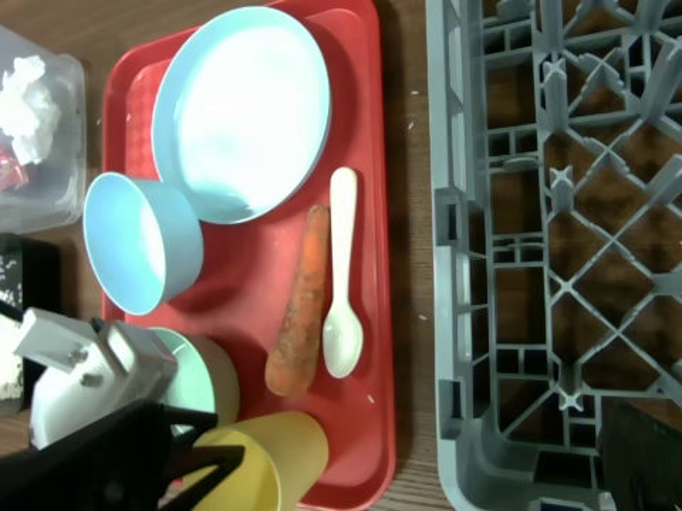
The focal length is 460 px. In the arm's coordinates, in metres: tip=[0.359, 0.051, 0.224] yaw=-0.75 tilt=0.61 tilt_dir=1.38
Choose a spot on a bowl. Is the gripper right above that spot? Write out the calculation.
Bowl: pixel (164, 253)
Where the gripper would land: (504, 333)
Gap right in the picture ≈ -0.243 m
Gap up in the picture ≈ 0.055 m
Picture right, in the arm's axes = (cos(yaw), sin(yaw)) = (cos(-0.75), sin(-0.75)) = (0.732, -0.682)
Picture up, in the arm's axes = (-sin(yaw), cos(yaw)) = (0.682, 0.732)
Move = gap right × picture right + gap up × picture up = -0.243 × (0.732, -0.682) + 0.055 × (0.682, 0.732) = (-0.140, 0.206) m
Goal = tip + move = (0.359, 0.051) + (-0.140, 0.206) = (0.219, 0.257) m
Length of the move = √((-0.140)² + 0.206²) = 0.249 m
Lined up (within 0.02 m)? 0.249 ≥ 0.02, so no
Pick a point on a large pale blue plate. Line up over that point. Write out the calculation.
Large pale blue plate: pixel (242, 100)
Where the gripper would land: (504, 333)
Gap right in the picture ≈ -0.219 m
Gap up in the picture ≈ 0.194 m
Picture right, in the arm's axes = (cos(yaw), sin(yaw)) = (cos(-0.75), sin(-0.75)) = (0.732, -0.682)
Picture up, in the arm's axes = (-sin(yaw), cos(yaw)) = (0.682, 0.732)
Move = gap right × picture right + gap up × picture up = -0.219 × (0.732, -0.682) + 0.194 × (0.682, 0.732) = (-0.028, 0.291) m
Goal = tip + move = (0.359, 0.051) + (-0.028, 0.291) = (0.331, 0.342) m
Length of the move = √((-0.028)² + 0.291²) = 0.292 m
Lined up before the move (within 0.02 m)? 0.292 ≥ 0.02, so no
